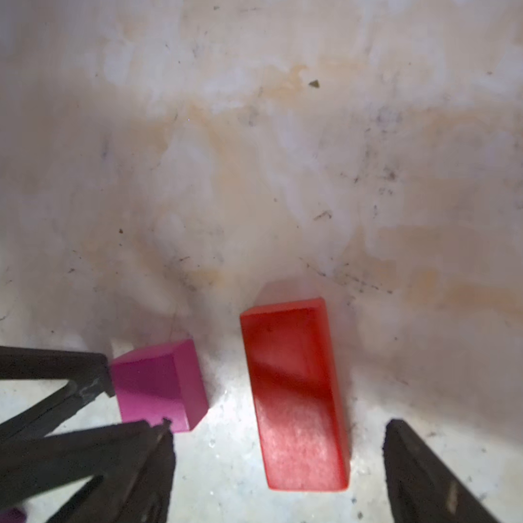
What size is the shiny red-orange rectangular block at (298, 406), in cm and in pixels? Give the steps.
Real span ≈ 6.3 cm
Edges: (281, 303), (313, 492)
Span in pixels = sqrt((313 - 281)^2 + (492 - 303)^2) = 192 px
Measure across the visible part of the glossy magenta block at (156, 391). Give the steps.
Real span ≈ 3.4 cm
Edges: (118, 400), (202, 381)
Span in pixels = sqrt((202 - 118)^2 + (400 - 381)^2) = 86 px
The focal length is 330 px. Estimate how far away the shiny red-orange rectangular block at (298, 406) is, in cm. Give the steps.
Depth = focal length * real span / span in pixels = 330 * 6.3 / 192 = 10.8 cm
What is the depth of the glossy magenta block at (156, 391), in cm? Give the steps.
Depth = focal length * real span / span in pixels = 330 * 3.4 / 86 = 13.0 cm
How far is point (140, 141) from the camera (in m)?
0.139
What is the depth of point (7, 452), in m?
0.080
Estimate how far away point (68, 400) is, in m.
0.140
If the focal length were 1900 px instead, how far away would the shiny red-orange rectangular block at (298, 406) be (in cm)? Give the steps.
Depth = focal length * real span / span in pixels = 1900 * 6.3 / 192 = 62.3 cm
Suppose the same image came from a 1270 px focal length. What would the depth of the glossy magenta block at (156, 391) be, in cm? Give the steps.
Depth = focal length * real span / span in pixels = 1270 * 3.4 / 86 = 50.2 cm
